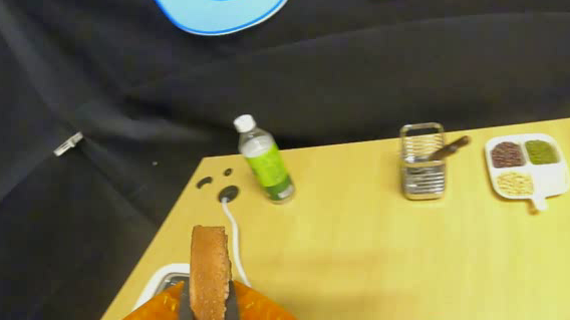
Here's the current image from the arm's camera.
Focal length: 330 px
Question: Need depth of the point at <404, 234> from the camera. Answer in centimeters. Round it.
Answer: 48 cm.

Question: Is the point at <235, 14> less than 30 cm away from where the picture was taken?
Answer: No.

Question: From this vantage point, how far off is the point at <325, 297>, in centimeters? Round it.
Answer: 43 cm.

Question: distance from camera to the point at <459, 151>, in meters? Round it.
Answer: 0.56 m.

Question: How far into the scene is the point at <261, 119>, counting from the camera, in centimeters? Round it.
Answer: 76 cm.

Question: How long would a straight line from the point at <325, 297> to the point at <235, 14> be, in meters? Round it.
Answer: 0.59 m.

